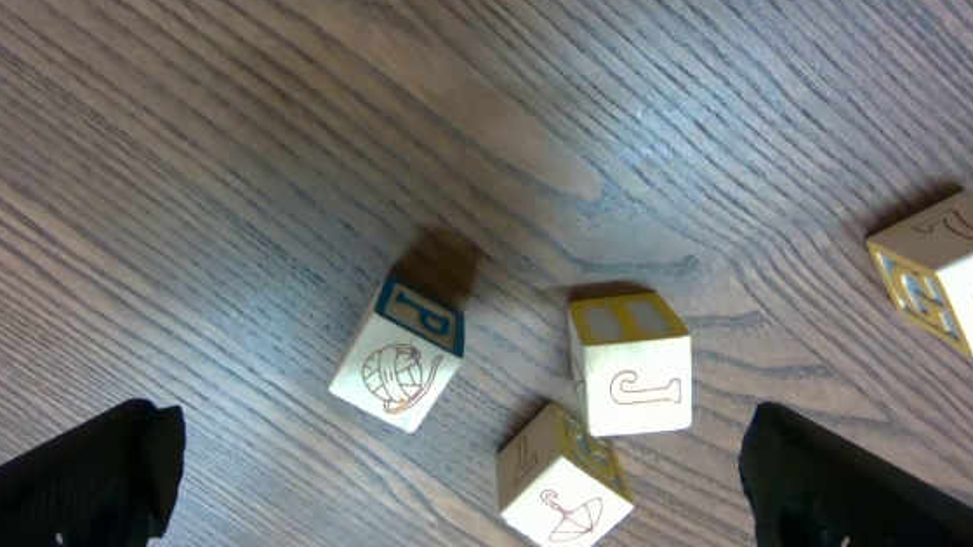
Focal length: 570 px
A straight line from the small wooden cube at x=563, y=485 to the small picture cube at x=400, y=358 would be 6.5 cm long.
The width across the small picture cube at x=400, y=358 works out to 3.0 cm.
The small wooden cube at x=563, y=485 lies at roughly 17.3 cm from the camera.
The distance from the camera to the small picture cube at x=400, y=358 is 16.2 cm.
